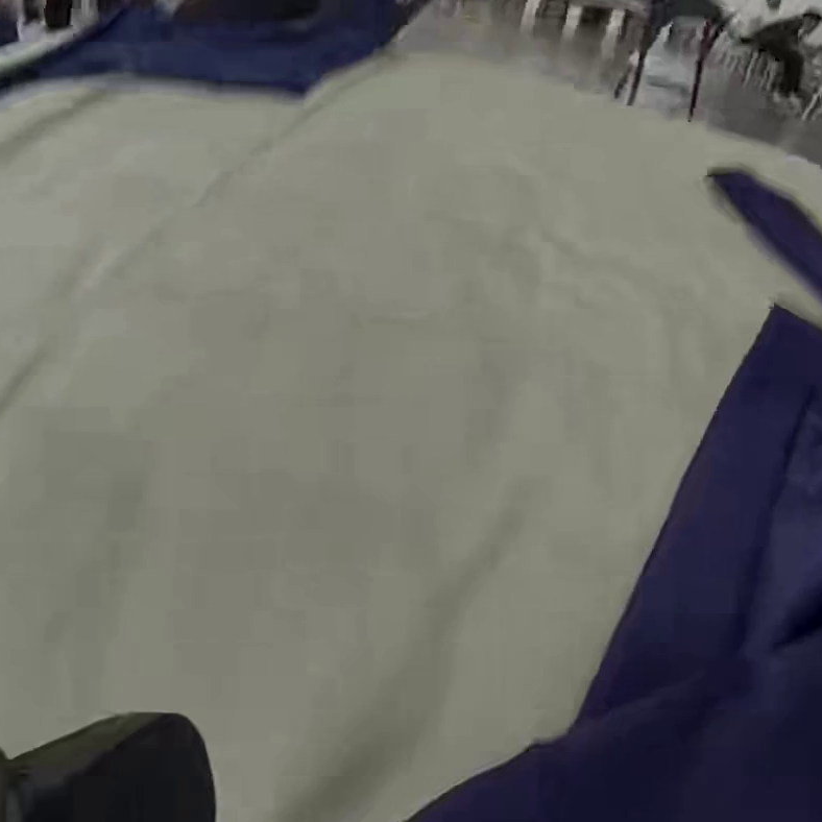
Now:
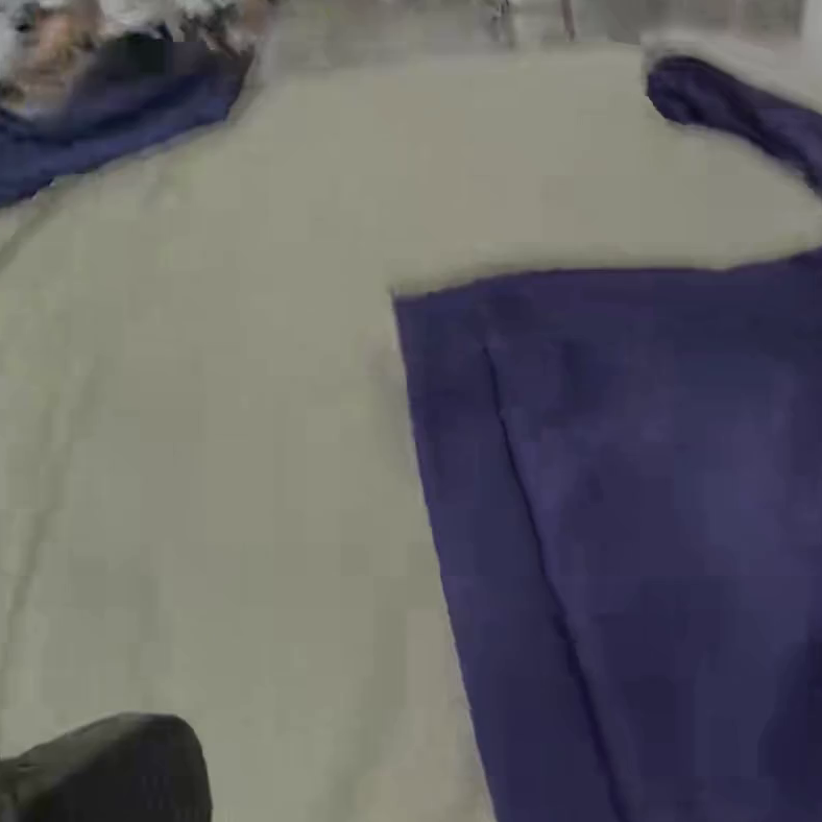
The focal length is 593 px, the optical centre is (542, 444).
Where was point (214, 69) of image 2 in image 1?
[366, 13]
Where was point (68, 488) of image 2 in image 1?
[85, 339]
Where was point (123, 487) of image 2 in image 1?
[150, 362]
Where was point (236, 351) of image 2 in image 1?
[325, 272]
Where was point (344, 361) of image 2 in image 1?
[443, 328]
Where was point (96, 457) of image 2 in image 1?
[130, 319]
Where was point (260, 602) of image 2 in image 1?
[276, 552]
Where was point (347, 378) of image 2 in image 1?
[443, 346]
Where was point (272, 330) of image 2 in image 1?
[371, 267]
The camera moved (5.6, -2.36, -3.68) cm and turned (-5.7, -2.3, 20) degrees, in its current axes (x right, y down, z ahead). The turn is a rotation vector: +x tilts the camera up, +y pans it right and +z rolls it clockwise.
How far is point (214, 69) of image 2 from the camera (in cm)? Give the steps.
Match in image 1: (366, 13)
Lens distortion: too large to triangulate
Depth ≈ 85.7 cm
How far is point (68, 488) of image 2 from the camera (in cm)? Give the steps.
Match in image 1: (85, 339)
Lens distortion: too large to triangulate
Depth ≈ 28.8 cm
